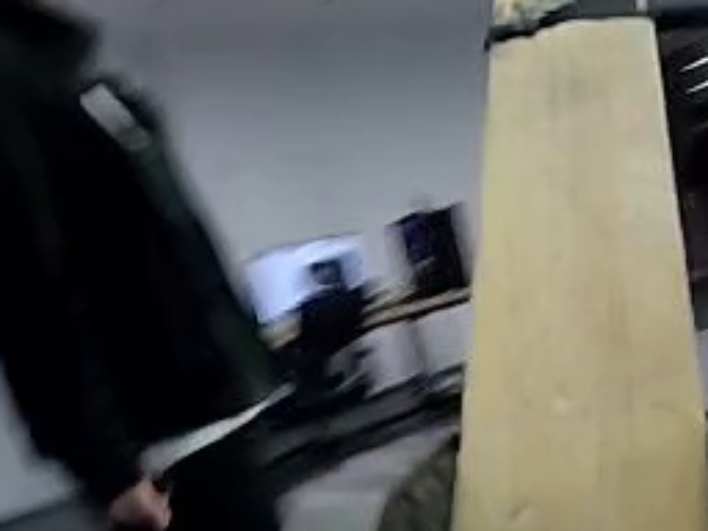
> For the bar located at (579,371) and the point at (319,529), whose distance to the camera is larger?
The bar located at (579,371)
